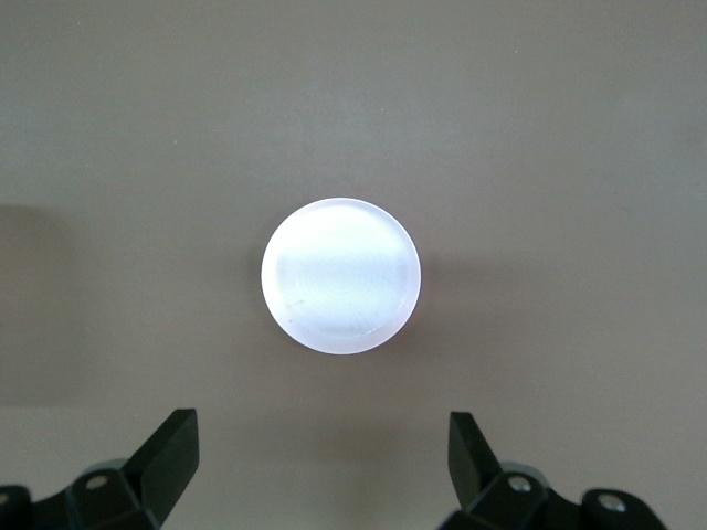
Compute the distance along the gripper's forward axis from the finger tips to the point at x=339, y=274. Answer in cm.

35.0 centimeters

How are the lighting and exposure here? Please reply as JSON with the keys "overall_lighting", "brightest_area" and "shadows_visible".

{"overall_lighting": "dim", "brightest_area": "center", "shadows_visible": true}

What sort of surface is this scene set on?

A plain, smooth greyish-beige surface

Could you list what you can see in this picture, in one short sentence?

A round white disc lies on a plain surface, with two dark gripper fingers at the bottom edge.

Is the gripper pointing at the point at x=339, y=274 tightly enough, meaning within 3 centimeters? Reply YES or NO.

YES

